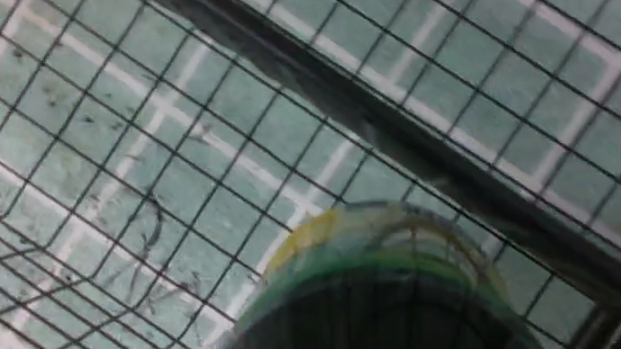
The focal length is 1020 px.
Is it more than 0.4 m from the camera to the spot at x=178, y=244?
no

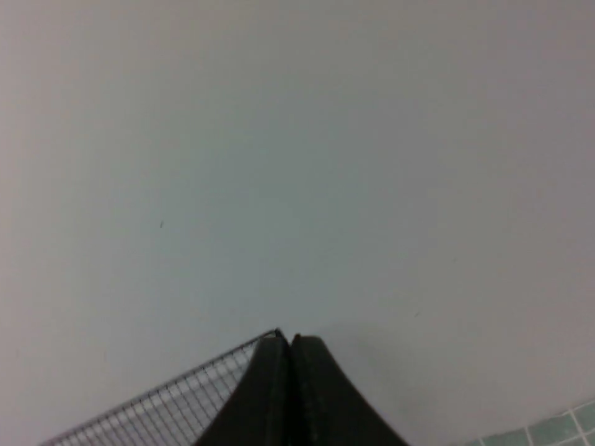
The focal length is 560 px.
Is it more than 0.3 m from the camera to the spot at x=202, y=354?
yes

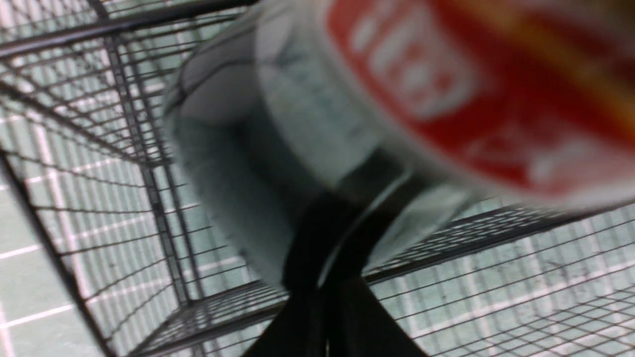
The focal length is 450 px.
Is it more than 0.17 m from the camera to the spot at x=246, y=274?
yes

